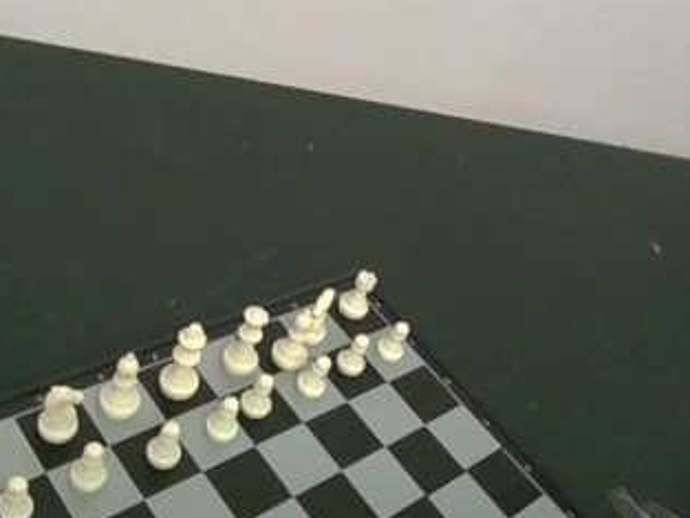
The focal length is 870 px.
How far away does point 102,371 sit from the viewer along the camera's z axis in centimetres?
42.1

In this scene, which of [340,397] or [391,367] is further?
[391,367]

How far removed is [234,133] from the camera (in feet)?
2.083

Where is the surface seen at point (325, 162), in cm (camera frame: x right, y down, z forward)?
(-1.5, -7.3, 64.8)

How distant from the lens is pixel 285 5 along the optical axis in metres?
0.690

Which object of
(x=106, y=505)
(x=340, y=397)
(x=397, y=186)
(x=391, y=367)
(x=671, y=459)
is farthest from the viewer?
(x=397, y=186)

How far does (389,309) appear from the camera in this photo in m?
0.525

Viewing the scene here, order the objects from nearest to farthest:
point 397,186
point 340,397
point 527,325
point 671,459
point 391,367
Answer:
point 340,397 → point 391,367 → point 671,459 → point 527,325 → point 397,186

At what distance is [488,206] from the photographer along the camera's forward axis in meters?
0.678

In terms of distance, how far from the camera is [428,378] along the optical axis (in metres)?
0.495

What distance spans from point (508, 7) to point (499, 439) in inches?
16.02

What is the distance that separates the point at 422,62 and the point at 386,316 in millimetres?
315

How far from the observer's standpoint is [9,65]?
0.603 meters

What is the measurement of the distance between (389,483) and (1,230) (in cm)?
25.9

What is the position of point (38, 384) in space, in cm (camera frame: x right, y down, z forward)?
(-14.4, 5.9, 40.0)

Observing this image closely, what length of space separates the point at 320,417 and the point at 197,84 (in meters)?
0.325

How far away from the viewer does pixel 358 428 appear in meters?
0.449

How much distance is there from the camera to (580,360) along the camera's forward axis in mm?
581

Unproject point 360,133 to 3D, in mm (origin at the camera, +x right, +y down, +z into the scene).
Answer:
(12, -101, 694)

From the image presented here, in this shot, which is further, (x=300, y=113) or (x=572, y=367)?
(x=300, y=113)

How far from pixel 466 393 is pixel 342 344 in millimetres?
76

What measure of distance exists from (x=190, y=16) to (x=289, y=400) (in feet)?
1.196

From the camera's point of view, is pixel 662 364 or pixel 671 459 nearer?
pixel 671 459
